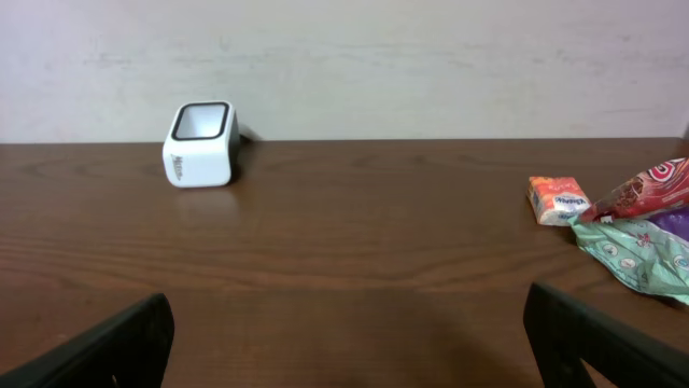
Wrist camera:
1. In this picture, the pale green packet is left of the gripper or right?
A) left
B) right
B) right
2. How far should you strafe to line up with the brown-and-red chocolate bar?
A) 28.3 cm to the right
B) 28.3 cm to the left
A) 28.3 cm to the right
3. Would a 40 cm advance of the TCP along its approach vector fall short of the brown-and-red chocolate bar?
A) Yes
B) No
B) No
4. Would a 10 cm advance of the TCP along its approach vector fall short of the pale green packet?
A) No
B) Yes
B) Yes
